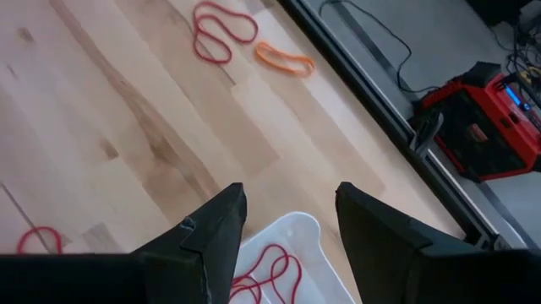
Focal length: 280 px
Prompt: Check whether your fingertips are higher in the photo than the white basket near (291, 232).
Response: Yes.

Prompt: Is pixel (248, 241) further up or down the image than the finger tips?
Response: In the image, pixel (248, 241) appears further down.

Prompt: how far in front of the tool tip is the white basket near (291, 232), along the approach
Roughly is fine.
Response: 0.14 metres from the fingertips.

